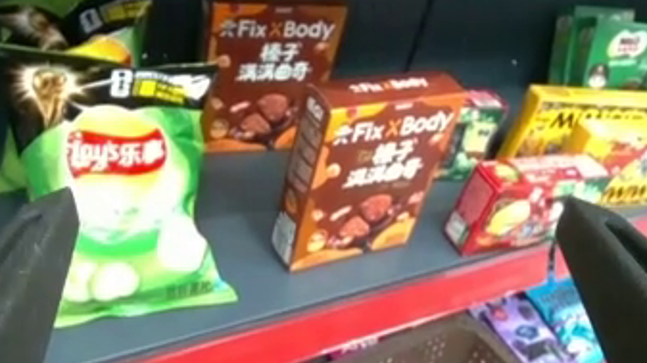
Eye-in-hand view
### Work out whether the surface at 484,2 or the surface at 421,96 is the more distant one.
The surface at 484,2.

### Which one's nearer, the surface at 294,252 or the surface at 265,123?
The surface at 294,252.

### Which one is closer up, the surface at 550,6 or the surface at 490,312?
The surface at 550,6.

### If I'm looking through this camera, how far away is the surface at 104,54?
516 mm.

